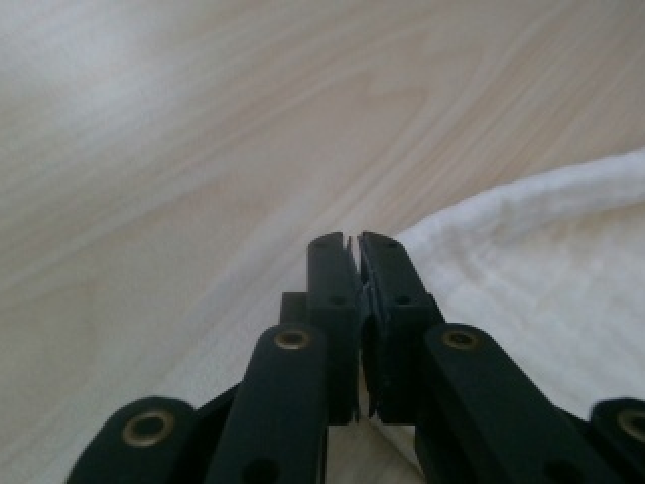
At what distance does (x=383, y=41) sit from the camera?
18.4 cm

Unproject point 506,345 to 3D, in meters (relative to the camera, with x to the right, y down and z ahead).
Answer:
(0.045, 0.025, 0.108)

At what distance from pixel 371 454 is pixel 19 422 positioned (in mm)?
83

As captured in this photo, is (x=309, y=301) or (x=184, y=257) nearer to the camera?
(x=309, y=301)

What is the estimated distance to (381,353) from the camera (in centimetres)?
7.3

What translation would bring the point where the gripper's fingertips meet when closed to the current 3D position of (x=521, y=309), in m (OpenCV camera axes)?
(0.046, 0.010, 0.003)

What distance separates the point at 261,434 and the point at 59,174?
0.122 meters

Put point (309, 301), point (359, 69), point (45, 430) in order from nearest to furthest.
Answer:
point (309, 301) → point (45, 430) → point (359, 69)

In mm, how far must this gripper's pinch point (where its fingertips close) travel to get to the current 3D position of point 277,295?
22

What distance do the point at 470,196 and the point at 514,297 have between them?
41 millimetres

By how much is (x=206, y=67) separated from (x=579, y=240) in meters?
0.146

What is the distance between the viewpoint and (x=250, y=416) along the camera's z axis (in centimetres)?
5.3

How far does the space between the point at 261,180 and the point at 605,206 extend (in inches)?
4.60

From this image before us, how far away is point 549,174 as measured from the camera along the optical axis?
5.98 inches

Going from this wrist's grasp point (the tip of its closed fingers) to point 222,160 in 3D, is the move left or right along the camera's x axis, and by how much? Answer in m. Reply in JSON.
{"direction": "left", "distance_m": 0.040}

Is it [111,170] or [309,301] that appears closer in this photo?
[309,301]

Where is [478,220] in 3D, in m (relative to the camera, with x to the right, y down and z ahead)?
(0.046, -0.006, 0.129)

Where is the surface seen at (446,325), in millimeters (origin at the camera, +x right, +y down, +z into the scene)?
(20, 14, 73)

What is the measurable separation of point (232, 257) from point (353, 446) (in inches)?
2.37

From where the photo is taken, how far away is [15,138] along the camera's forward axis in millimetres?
141

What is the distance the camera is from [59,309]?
0.114 metres

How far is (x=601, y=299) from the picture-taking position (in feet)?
0.437

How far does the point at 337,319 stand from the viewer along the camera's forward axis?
2.86 inches

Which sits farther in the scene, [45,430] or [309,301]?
[45,430]

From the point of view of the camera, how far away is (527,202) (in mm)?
139

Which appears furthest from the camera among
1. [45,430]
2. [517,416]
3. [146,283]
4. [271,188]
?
[271,188]

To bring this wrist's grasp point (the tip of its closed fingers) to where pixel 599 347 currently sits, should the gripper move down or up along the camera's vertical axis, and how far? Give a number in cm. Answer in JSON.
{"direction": "down", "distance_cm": 2.2}
